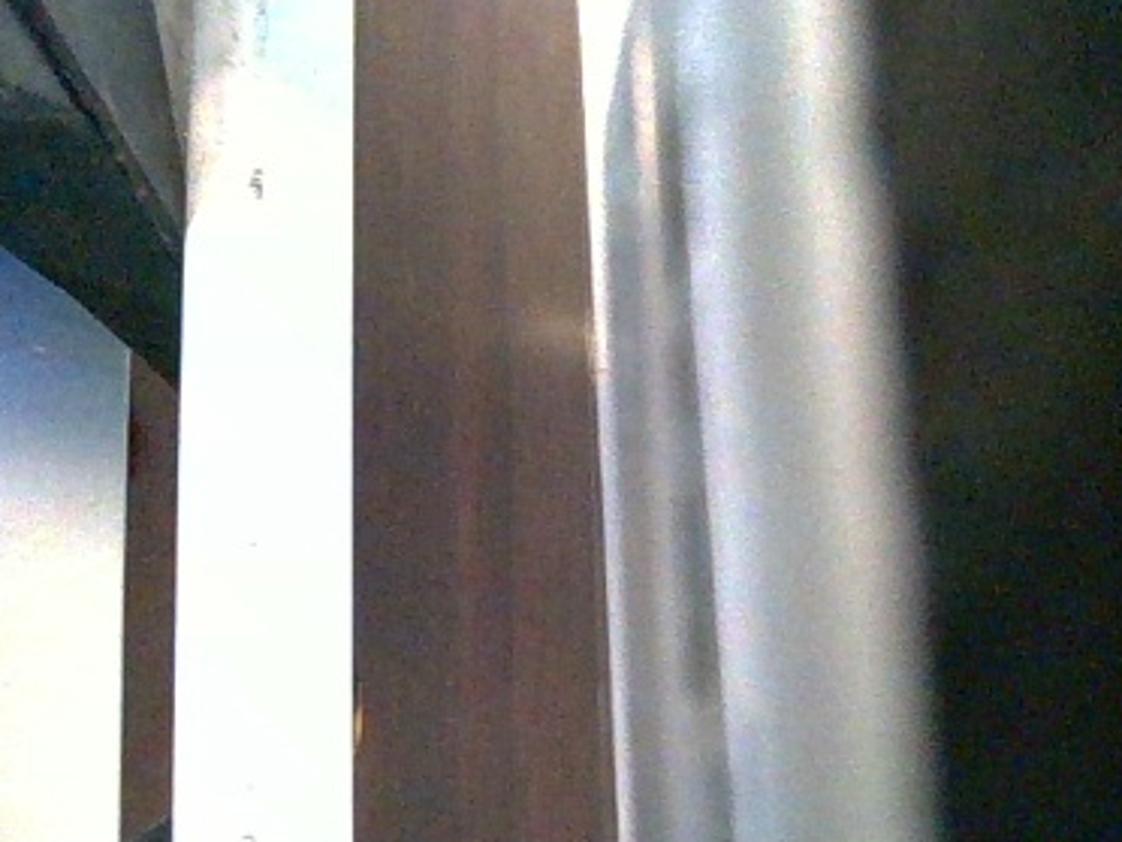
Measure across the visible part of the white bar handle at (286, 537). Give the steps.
Physical span ≈ 1.2 cm
Edges: (179, 537), (351, 537)
Span in pixels = 351 − 179 = 172 px
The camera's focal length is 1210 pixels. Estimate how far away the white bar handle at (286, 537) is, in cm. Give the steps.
Depth = focal length × physical span / span in pixels = 1210 × 1.2 / 172 = 8.4 cm
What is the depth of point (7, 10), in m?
0.068
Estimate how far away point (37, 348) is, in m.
0.102
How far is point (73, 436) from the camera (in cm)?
10.3
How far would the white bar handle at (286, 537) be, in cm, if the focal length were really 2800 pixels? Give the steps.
Depth = focal length × physical span / span in pixels = 2800 × 1.2 / 172 = 19.5 cm
